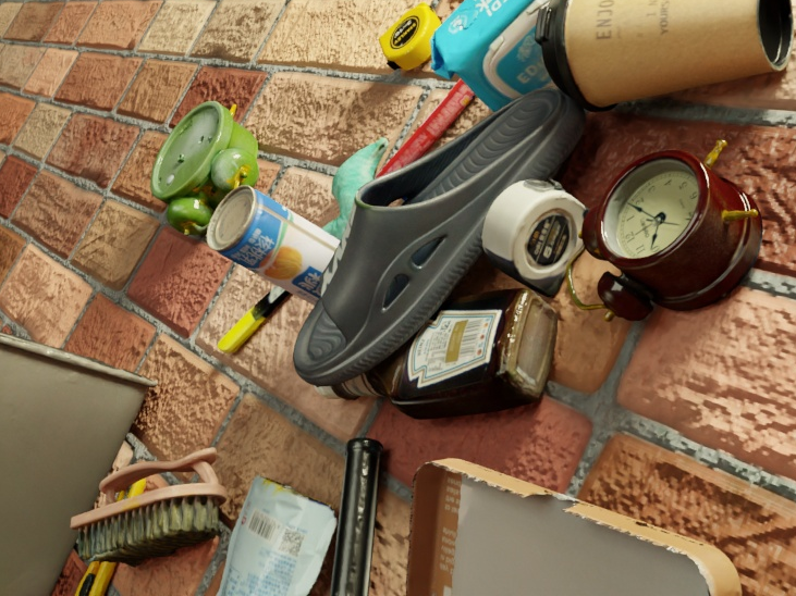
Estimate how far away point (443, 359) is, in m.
0.648
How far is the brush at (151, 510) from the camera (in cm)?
78.7
